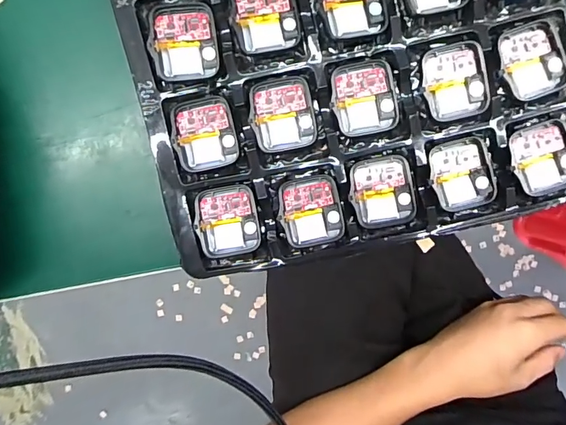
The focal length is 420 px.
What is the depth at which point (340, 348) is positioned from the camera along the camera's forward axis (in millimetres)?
404

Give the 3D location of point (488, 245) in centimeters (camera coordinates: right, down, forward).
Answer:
(50.3, 8.1, 99.1)

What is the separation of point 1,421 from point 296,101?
3.926 ft

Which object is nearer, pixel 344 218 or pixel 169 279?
pixel 344 218

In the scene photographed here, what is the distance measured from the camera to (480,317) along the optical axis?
1.258ft

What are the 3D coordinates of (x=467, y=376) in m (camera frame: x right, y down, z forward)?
(0.165, 0.146, 0.365)

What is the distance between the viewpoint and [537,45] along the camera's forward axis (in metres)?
0.237

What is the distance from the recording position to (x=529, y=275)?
0.997 m

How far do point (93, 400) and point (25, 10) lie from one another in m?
1.048

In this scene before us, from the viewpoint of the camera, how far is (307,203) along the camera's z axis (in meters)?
0.261

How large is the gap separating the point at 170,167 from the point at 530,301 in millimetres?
343

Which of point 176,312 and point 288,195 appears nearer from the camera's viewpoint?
point 288,195

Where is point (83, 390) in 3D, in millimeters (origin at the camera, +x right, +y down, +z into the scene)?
(-495, 444, 1085)

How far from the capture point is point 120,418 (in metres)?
1.106

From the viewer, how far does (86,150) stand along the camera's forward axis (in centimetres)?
28.6

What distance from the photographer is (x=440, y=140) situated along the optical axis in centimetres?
25.3

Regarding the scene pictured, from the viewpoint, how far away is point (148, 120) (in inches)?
10.07

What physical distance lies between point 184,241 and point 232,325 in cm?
80.3

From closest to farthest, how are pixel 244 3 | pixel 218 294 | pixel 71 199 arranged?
pixel 244 3 → pixel 71 199 → pixel 218 294

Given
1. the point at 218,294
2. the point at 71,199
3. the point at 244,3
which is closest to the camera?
the point at 244,3

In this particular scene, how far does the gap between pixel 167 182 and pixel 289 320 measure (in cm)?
22.0

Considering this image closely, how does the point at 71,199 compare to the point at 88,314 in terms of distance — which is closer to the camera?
the point at 71,199

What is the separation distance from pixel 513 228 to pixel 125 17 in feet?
3.252
